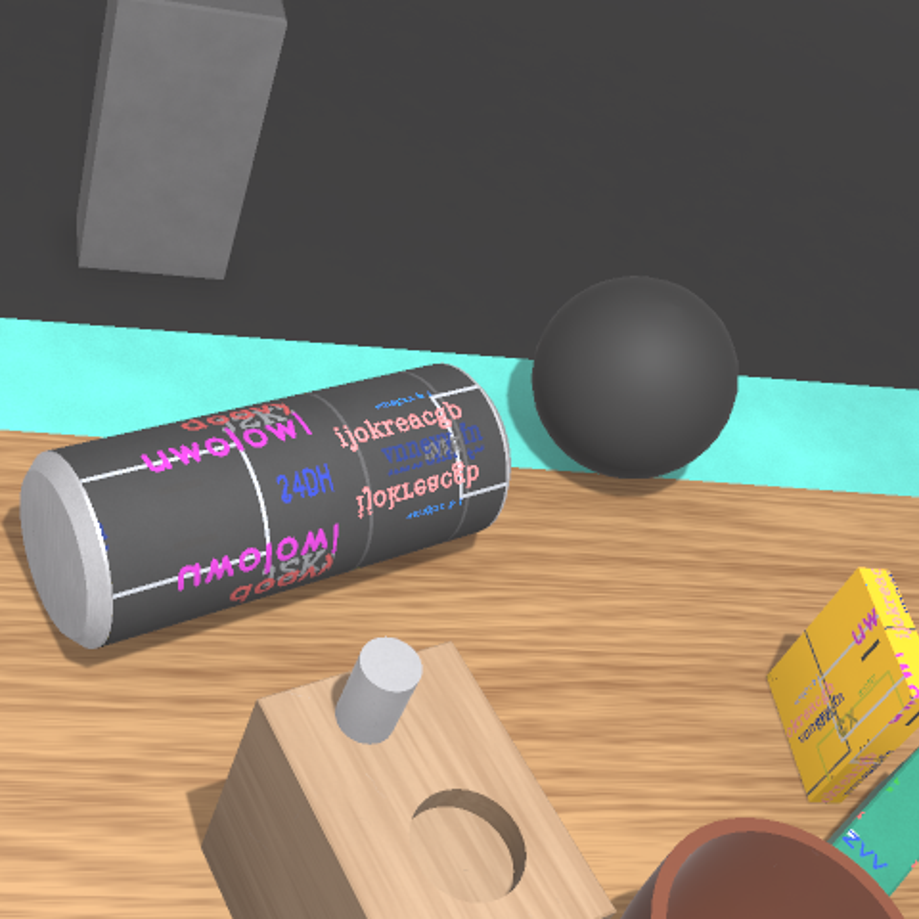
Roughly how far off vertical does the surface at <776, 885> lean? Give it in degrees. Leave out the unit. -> 4
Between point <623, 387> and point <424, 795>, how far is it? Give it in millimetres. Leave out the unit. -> 179
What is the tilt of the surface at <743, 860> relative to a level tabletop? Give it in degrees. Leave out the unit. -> 88
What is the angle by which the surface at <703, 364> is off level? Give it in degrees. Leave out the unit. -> 37
